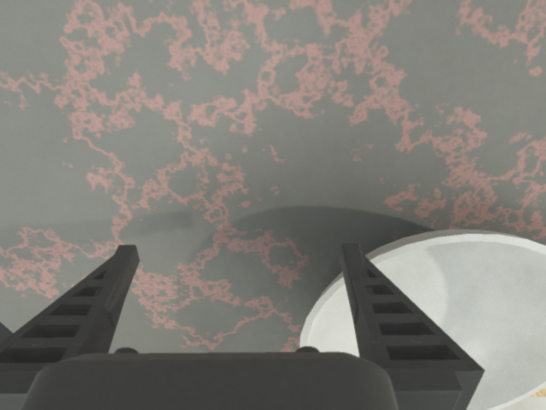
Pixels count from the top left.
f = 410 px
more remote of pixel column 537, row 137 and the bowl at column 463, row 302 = The bowl at column 463, row 302.
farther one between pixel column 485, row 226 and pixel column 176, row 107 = Pixel column 485, row 226.
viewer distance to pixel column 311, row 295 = 19.2 centimetres.
